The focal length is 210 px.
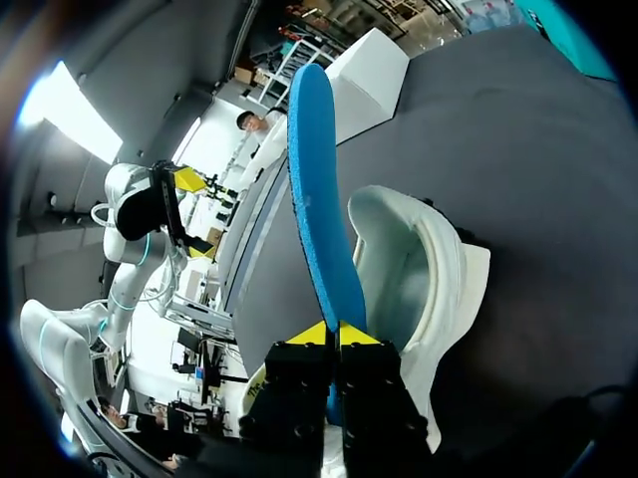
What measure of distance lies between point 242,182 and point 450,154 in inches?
98.62

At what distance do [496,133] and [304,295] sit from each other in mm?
391

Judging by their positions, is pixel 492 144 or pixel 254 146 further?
pixel 254 146

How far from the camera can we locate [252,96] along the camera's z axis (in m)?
3.682

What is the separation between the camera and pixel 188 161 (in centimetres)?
347.9

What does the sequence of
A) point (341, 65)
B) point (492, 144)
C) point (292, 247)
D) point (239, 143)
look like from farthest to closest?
point (239, 143) → point (292, 247) → point (341, 65) → point (492, 144)

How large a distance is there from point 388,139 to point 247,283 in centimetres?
66.8

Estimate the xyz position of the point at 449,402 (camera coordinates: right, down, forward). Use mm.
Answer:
(98, 135, 121)

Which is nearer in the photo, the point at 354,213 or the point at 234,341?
the point at 354,213

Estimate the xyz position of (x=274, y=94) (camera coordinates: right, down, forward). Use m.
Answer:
(-1.342, -3.416, 3.690)

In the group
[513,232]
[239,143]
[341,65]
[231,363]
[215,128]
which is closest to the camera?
[513,232]

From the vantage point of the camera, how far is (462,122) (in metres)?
0.211

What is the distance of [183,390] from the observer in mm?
3324

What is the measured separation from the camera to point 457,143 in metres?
0.212

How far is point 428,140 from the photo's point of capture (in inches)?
10.08

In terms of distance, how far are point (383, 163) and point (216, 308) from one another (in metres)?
2.462

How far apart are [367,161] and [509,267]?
0.307 metres

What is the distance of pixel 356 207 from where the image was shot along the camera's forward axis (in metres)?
0.133

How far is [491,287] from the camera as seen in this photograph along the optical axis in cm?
13.7

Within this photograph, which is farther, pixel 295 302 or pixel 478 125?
pixel 295 302

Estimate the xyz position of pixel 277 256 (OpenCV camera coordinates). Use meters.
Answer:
(-0.154, 0.031, 0.557)

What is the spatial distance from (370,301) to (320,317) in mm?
165

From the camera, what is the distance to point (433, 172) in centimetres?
23.3
